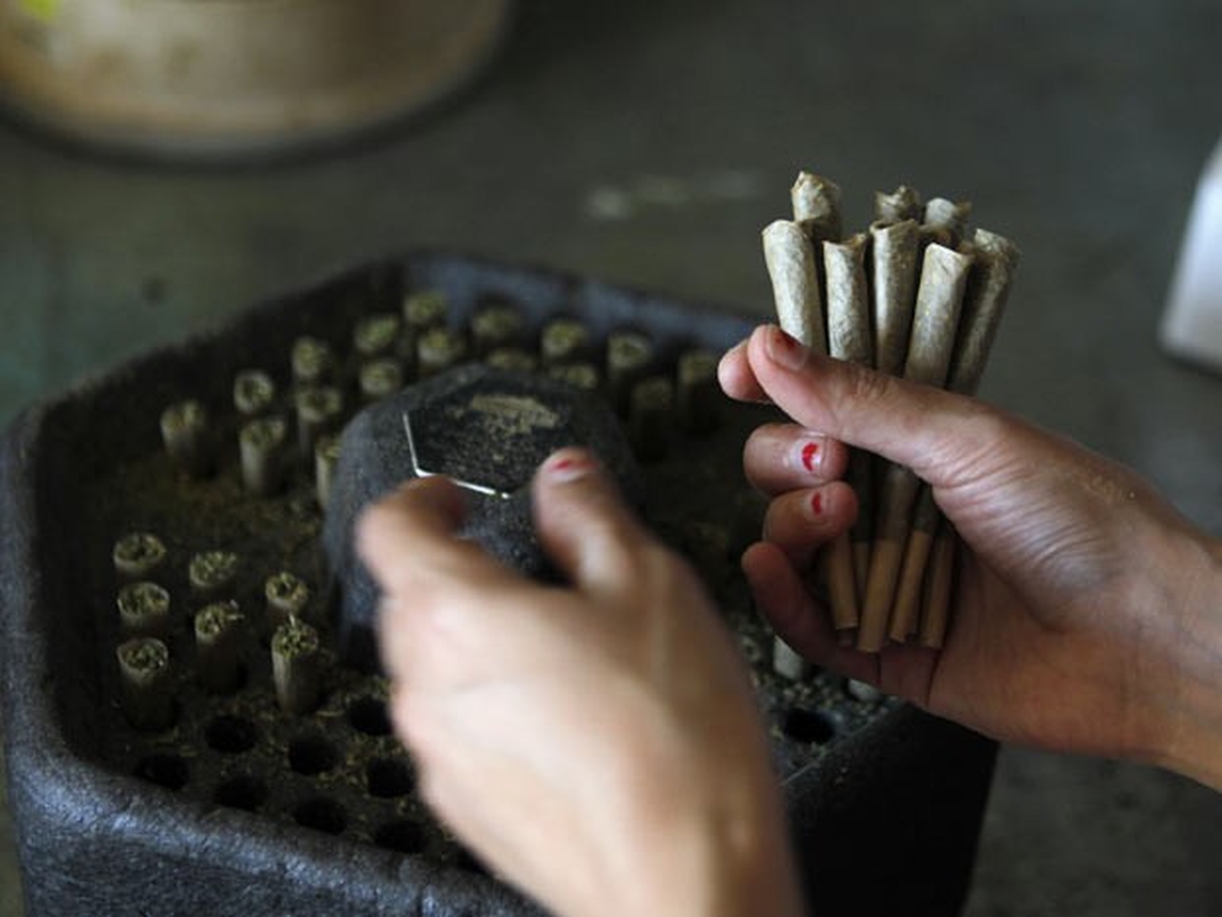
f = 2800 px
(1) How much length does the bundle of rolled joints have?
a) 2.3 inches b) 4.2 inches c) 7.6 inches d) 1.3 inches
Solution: b)
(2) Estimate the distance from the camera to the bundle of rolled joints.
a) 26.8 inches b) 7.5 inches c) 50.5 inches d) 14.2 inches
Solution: a)
